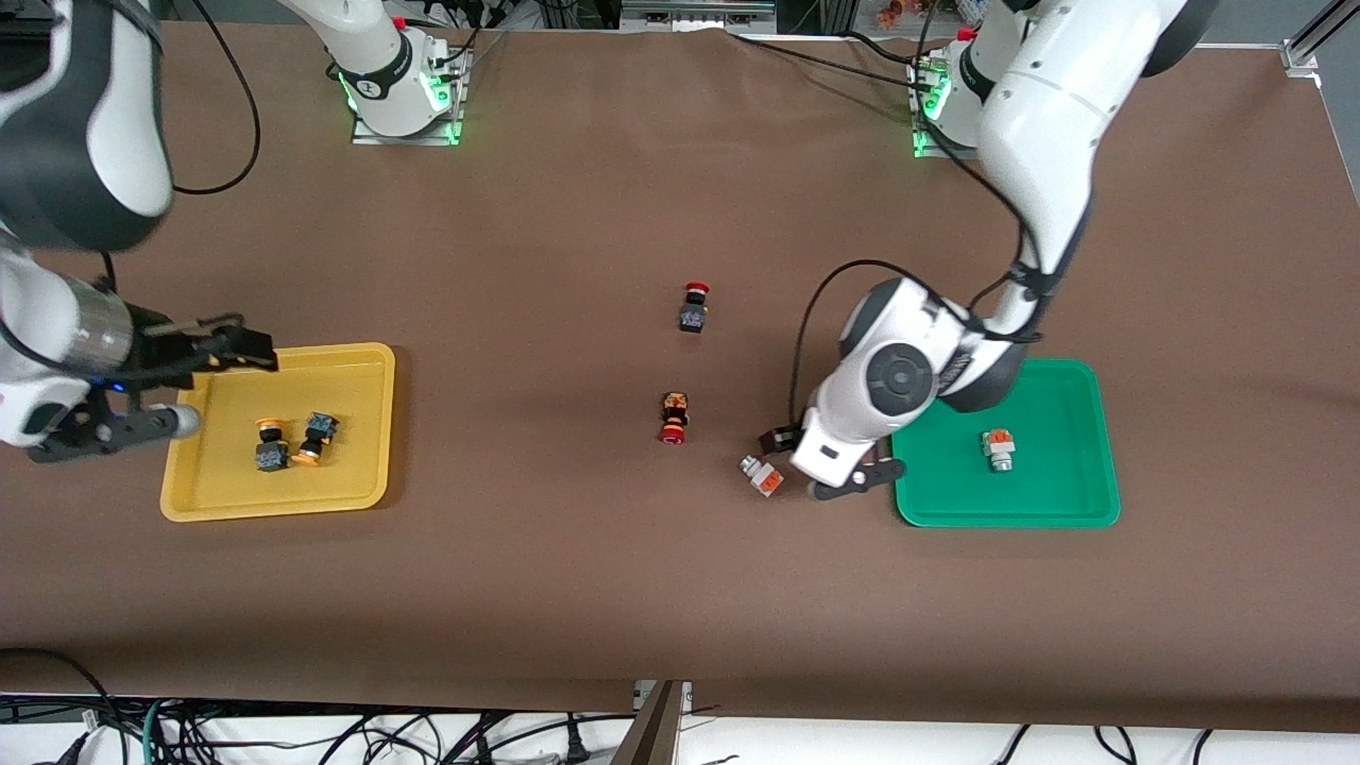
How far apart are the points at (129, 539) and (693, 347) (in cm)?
89.4
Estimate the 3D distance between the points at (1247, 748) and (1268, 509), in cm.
34.2
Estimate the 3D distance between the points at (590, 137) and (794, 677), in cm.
95.8
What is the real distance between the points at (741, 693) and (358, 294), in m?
0.87
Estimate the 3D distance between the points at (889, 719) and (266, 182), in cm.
134.1
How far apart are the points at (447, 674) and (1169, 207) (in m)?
1.40
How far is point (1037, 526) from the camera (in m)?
1.02
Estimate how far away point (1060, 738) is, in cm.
95.1
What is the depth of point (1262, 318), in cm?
114.7
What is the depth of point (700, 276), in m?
1.16
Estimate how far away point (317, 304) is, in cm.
115.2
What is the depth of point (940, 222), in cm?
120.2
